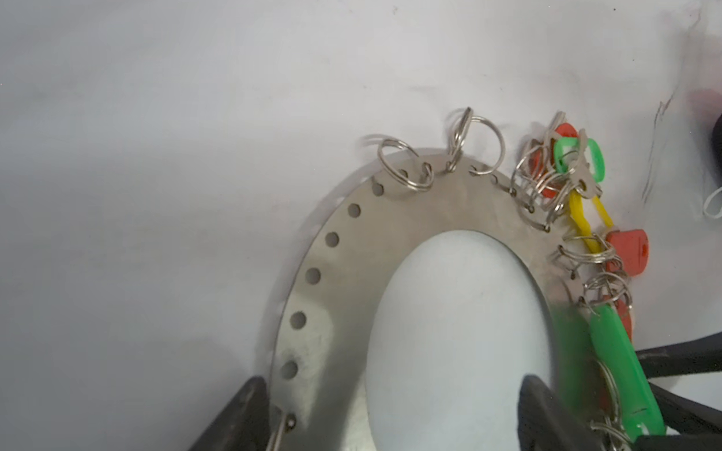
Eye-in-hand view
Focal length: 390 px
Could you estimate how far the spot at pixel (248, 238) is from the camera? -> 11.2 cm
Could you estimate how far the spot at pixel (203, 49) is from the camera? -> 11.3 cm
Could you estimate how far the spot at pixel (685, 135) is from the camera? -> 26.3 cm
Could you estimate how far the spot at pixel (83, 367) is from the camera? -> 9.3 cm
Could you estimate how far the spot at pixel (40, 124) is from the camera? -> 9.5 cm
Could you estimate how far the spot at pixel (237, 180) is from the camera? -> 11.3 cm
